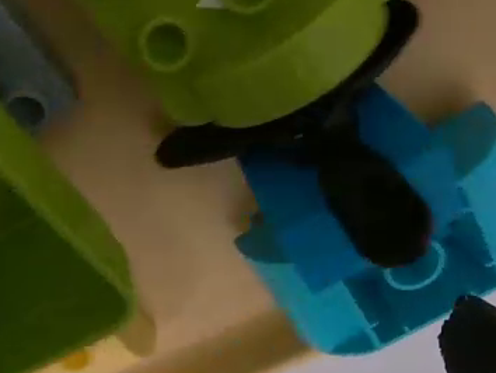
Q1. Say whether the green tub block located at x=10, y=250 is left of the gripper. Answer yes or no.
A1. yes

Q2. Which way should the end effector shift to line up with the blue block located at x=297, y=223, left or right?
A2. For the blue block located at x=297, y=223, it's right.

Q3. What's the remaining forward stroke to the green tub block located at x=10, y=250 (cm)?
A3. 1.4 cm forward.

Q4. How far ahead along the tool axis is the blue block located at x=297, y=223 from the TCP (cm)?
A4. Estimated 0.7 cm.

